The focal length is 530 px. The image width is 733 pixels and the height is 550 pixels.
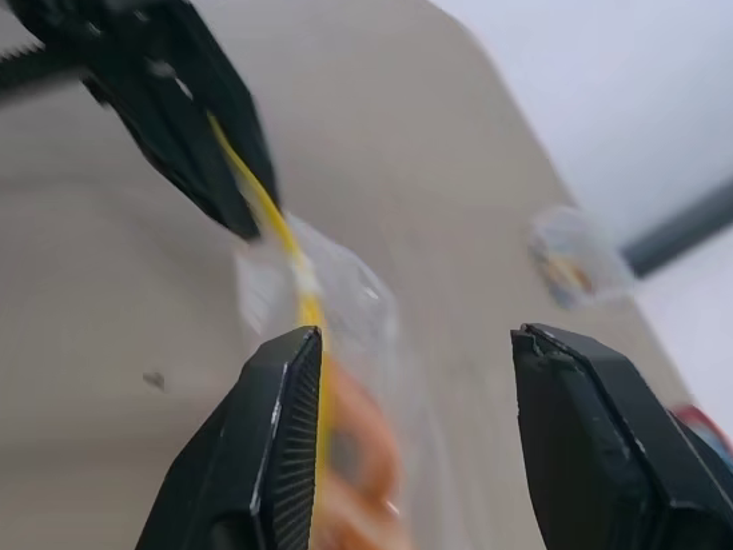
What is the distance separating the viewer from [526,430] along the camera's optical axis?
89 millimetres

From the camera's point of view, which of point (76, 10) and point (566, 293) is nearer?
point (76, 10)

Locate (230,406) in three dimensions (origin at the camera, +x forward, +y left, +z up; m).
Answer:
(0.070, 0.018, -0.018)

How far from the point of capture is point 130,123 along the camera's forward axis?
0.17 metres

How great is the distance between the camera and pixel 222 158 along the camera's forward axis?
0.17 meters

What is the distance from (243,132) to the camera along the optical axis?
0.18 metres

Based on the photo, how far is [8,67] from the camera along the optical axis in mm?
160

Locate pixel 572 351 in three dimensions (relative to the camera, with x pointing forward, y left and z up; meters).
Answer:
(0.077, -0.030, -0.011)

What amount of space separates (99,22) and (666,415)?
0.18 metres

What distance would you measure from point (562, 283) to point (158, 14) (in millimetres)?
450

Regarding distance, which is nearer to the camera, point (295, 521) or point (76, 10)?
point (295, 521)

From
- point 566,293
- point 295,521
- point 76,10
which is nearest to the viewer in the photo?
point 295,521

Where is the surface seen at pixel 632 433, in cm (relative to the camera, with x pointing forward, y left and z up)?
(6.2, -3.2, -1.9)

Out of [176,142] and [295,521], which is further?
[176,142]

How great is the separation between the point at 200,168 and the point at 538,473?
0.14m

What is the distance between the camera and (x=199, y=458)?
0.06 meters

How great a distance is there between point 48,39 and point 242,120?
2.44 inches

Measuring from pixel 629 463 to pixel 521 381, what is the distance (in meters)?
0.03

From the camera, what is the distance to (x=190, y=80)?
0.17m

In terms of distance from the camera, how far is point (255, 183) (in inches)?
7.03

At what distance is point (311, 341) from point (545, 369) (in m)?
0.04

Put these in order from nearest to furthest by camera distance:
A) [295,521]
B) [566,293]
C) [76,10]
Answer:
[295,521] < [76,10] < [566,293]

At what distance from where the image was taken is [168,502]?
0.196ft
